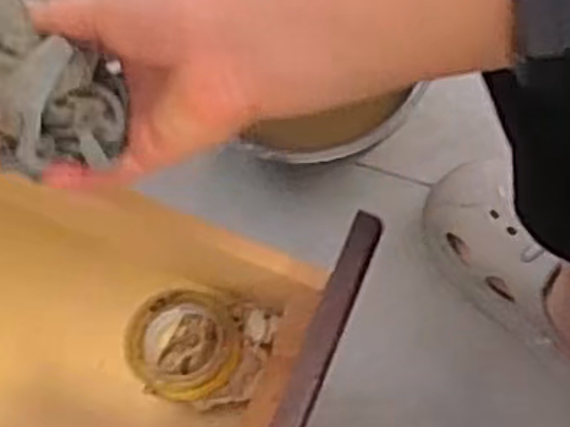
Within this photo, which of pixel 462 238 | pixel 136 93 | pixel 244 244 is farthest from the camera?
pixel 462 238

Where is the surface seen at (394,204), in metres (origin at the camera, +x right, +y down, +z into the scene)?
(0.093, -0.008, 0.750)

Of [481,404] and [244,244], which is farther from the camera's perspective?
[481,404]

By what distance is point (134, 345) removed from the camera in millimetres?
523

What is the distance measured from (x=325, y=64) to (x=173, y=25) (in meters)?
0.063

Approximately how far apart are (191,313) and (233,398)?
0.184 ft

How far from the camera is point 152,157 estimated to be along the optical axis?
1.300 ft

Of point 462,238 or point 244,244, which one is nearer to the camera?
point 244,244

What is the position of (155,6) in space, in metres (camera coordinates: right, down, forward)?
(-0.050, -0.081, 0.360)

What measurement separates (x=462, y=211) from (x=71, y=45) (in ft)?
1.261

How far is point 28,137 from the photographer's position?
0.379m

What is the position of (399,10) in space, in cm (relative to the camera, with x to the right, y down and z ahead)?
(4.2, -7.5, 32.7)

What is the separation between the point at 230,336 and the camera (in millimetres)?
527

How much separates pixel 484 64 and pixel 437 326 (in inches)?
16.34

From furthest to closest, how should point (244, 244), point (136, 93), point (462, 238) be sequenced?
point (462, 238) → point (244, 244) → point (136, 93)

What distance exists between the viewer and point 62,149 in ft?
1.322

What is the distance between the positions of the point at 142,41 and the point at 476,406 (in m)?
0.447

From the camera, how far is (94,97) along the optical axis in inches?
15.65

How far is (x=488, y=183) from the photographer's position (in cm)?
68.2

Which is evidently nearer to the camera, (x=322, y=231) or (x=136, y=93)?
(x=136, y=93)

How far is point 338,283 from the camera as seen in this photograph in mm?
408

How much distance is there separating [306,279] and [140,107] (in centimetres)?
12.5

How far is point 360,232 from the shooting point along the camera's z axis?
1.361 ft
